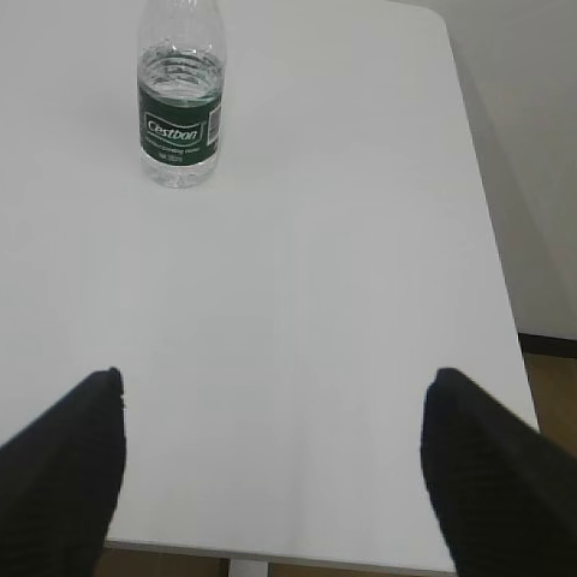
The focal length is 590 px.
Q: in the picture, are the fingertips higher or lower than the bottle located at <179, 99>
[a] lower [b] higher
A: [a] lower
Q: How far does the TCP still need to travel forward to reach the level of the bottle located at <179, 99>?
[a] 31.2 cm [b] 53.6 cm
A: [a] 31.2 cm
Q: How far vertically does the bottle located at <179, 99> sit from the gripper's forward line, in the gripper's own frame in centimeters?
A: Up by 1.2 cm
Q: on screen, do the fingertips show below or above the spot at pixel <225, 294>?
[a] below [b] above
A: [a] below
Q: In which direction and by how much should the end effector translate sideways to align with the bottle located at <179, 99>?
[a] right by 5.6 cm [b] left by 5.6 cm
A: [b] left by 5.6 cm
